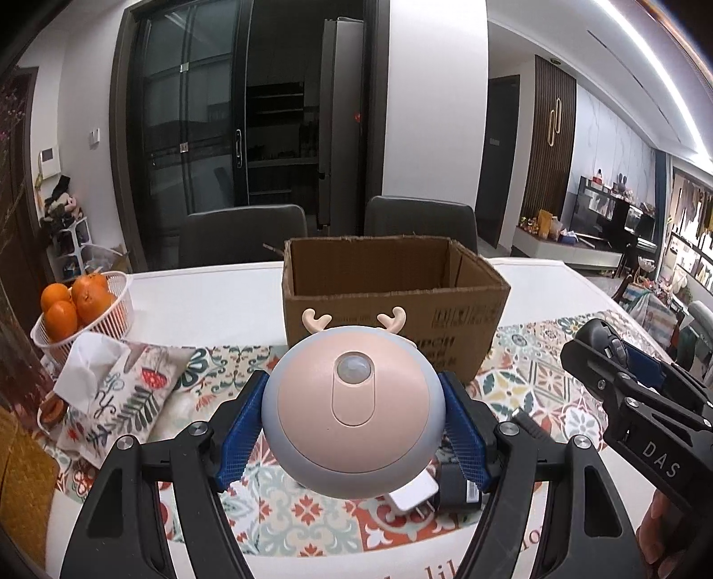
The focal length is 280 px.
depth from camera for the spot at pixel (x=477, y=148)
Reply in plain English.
Maybe 132 cm.
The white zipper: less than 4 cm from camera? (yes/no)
This image doesn't seem to have a white zipper in it.
